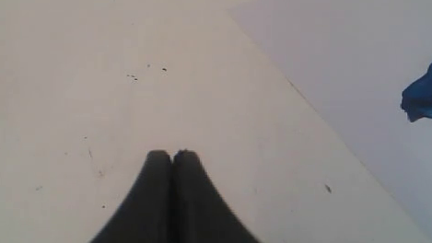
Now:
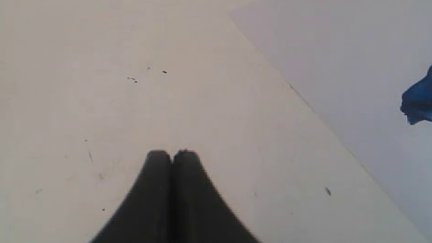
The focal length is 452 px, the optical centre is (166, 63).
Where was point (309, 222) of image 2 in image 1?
[309, 219]
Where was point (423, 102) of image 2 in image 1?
[423, 99]
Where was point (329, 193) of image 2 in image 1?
[329, 191]
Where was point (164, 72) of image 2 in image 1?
[164, 69]
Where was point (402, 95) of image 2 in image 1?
[403, 92]
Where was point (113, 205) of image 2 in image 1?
[113, 203]
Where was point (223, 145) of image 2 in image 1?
[222, 143]
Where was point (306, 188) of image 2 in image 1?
[305, 185]
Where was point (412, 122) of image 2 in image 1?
[412, 120]
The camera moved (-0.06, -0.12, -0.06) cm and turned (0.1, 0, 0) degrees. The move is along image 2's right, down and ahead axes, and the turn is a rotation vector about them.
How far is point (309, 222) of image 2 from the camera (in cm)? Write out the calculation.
Match in image 1: (309, 219)
Lens distortion: small
With the camera's turn undone = (309, 219) rotated by (-0.1, 0, 0) degrees = (309, 220)
Parallax in y = 220 - 222 = -2 px, too small to triangulate
Depth by eye ≈ 24.1 cm
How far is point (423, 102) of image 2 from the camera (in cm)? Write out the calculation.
Match in image 1: (423, 99)
Lens distortion: small
With the camera's turn undone = (423, 99) rotated by (-0.1, 0, 0) degrees = (423, 100)
Parallax in y = 100 - 102 = -2 px, too small to triangulate
Depth by eye ≈ 30.3 cm
